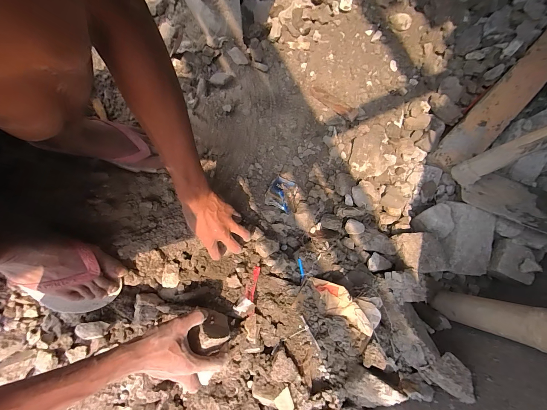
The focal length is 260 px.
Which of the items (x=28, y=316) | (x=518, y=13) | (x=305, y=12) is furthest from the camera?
(x=518, y=13)

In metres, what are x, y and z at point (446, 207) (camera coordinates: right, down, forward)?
(0.477, 0.008, 0.702)

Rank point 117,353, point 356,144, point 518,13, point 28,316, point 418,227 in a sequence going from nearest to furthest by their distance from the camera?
1. point 117,353
2. point 28,316
3. point 356,144
4. point 418,227
5. point 518,13

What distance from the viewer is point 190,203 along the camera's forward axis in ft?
1.427

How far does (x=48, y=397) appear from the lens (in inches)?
11.43

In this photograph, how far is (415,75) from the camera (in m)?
0.847

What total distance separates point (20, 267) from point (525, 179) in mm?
1270

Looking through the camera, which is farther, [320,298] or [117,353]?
[320,298]

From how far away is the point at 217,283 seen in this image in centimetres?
51.9

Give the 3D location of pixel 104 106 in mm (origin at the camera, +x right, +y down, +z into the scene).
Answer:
(-386, -226, 583)

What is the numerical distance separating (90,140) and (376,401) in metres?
0.695

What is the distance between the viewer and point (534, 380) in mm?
425

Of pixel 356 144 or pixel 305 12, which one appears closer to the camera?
pixel 356 144

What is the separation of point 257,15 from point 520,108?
3.075 feet

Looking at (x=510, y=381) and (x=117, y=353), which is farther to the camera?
(x=510, y=381)

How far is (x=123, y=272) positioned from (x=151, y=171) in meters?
0.213

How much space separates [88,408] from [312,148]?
747mm

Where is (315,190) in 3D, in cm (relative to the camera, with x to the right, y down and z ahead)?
(11.0, -3.9, 67.0)

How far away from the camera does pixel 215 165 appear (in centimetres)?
61.8

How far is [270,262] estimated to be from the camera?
544 millimetres

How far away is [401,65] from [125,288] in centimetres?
102.0

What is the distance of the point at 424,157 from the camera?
809 mm

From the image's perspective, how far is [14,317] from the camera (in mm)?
438
